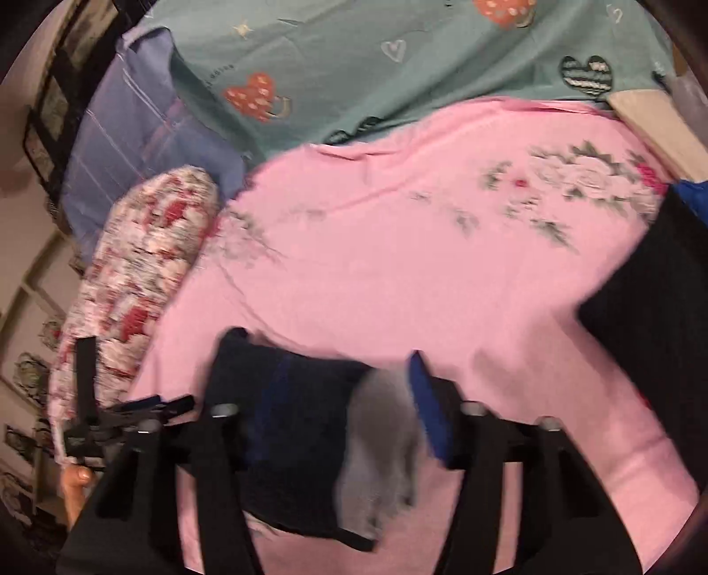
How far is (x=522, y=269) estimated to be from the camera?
0.749 feet

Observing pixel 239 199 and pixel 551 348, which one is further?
pixel 239 199

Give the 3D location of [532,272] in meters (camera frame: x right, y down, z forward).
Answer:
(0.175, -0.016, 0.221)

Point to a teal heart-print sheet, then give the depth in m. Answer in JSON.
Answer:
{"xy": [398, 80], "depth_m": 0.410}

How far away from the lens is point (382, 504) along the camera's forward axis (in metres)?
0.15

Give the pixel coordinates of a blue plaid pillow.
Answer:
[133,146]

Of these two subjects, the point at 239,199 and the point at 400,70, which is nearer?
the point at 400,70

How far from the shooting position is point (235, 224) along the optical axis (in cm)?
55.5

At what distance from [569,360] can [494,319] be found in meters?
0.08

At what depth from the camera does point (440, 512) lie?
0.442 ft

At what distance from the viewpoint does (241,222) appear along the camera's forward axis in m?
0.55

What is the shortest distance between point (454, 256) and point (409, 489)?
0.23 m

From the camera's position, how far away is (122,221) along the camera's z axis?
60.2cm

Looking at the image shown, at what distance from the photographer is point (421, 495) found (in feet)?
0.49

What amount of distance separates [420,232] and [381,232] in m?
0.05

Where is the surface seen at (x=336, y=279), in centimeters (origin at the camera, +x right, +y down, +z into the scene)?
(-1.8, -1.1, 33.1)

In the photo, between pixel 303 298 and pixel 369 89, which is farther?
pixel 369 89

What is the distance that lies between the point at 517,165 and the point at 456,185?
9.9cm

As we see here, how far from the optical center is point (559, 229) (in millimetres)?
227
